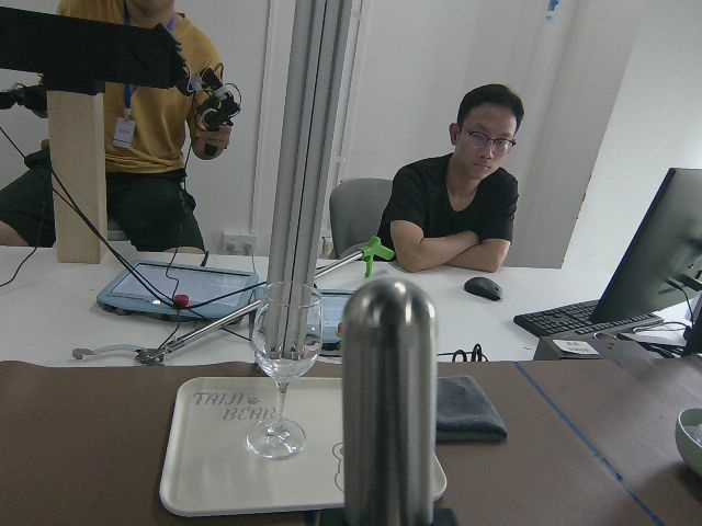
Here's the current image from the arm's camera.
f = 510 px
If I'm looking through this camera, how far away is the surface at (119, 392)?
It's roughly 65.0 cm from the lens.
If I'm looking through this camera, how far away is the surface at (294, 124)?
It's roughly 60.2 cm from the lens.
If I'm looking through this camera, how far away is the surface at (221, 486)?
It's roughly 53.3 cm from the lens.
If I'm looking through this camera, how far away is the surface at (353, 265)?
It's roughly 144.3 cm from the lens.
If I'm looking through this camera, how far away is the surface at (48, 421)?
It's roughly 58.4 cm from the lens.
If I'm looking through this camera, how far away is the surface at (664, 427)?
It's roughly 75.1 cm from the lens.
